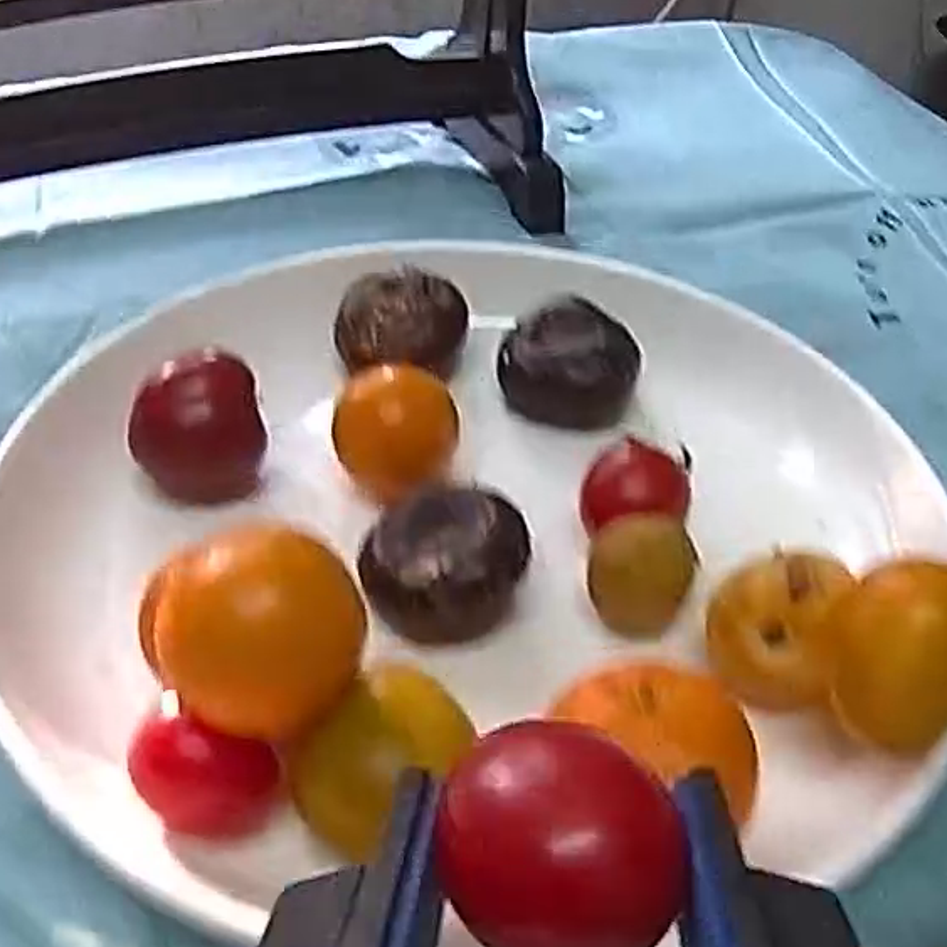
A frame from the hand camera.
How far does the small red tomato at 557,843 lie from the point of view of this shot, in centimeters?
10.2 cm or so.
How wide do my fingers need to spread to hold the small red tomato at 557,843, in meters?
Close to 0.029 m.
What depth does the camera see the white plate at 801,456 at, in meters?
It's 0.313 m away.
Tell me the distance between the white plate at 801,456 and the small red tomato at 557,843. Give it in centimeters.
~23.1 cm
